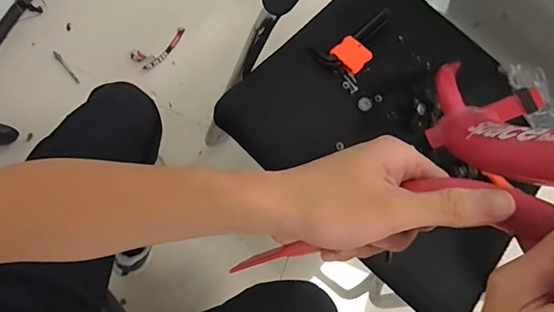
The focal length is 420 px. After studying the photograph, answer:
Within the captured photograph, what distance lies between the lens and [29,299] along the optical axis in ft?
1.526

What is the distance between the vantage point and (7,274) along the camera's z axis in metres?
0.455

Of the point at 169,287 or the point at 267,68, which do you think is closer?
the point at 267,68

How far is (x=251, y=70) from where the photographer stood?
66.4cm

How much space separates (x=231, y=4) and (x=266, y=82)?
0.551m

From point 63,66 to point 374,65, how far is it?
0.821m

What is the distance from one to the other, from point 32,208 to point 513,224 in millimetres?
295

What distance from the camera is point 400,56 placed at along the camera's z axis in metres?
0.720

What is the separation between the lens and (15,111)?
0.984 meters

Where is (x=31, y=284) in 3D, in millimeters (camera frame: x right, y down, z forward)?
(-282, 147, 467)

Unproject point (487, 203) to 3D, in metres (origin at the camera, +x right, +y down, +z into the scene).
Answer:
(0.110, 0.024, 0.233)

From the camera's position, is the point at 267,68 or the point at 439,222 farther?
the point at 267,68

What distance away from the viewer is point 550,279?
0.704ft

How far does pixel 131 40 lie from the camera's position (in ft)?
3.640

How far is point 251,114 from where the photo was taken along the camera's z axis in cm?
67.1

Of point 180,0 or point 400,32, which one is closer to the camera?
point 400,32

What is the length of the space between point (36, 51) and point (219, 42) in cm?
49.0

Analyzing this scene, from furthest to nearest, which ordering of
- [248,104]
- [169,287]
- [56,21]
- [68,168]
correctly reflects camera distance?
[56,21]
[169,287]
[248,104]
[68,168]

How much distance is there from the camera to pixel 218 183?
0.257m

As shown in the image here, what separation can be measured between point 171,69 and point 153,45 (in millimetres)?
84

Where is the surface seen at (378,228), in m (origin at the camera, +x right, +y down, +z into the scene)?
(0.055, 0.039, 0.239)

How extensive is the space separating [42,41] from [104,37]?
0.161m

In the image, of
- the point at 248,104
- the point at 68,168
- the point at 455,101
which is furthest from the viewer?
the point at 248,104
